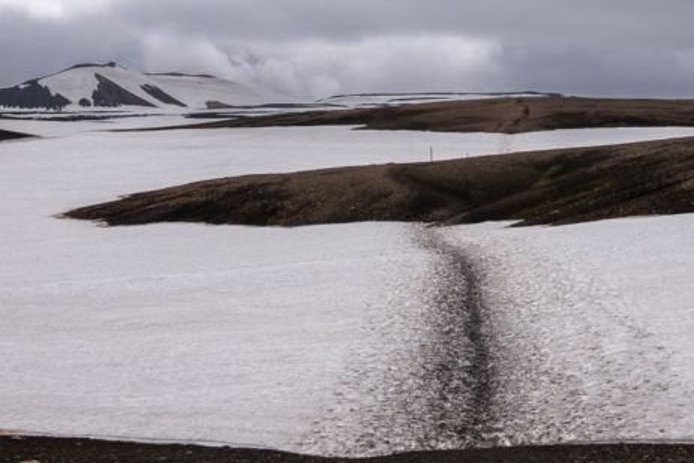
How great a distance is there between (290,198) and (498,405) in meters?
42.8

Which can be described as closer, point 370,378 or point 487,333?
point 370,378

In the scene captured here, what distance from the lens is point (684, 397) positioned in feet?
56.4

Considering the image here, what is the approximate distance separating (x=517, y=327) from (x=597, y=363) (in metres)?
4.49

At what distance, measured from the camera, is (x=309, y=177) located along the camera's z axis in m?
65.5

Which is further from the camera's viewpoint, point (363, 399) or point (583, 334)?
point (583, 334)

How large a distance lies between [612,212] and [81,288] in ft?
87.1

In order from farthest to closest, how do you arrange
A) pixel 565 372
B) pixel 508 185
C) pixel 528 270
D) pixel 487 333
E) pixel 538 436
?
pixel 508 185, pixel 528 270, pixel 487 333, pixel 565 372, pixel 538 436

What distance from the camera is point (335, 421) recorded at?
17386 mm

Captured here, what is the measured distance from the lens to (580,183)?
55224 mm

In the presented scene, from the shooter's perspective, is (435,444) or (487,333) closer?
(435,444)

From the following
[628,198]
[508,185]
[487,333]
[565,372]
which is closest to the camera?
[565,372]

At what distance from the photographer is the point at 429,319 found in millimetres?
25664

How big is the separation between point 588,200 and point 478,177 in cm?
1355

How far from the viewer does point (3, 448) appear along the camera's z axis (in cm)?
1634

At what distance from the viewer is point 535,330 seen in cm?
2389

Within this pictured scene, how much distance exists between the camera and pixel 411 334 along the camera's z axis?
23.9 metres

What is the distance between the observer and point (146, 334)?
85.7ft

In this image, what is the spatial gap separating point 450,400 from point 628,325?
711cm

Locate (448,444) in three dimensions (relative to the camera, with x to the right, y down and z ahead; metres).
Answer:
(1.87, 3.79, 16.07)

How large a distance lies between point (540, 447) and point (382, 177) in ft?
155

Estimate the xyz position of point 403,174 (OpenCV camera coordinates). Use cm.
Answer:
(425, -420, 6317)

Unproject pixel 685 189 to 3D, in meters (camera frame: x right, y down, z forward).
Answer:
(18.65, -2.27, 46.46)
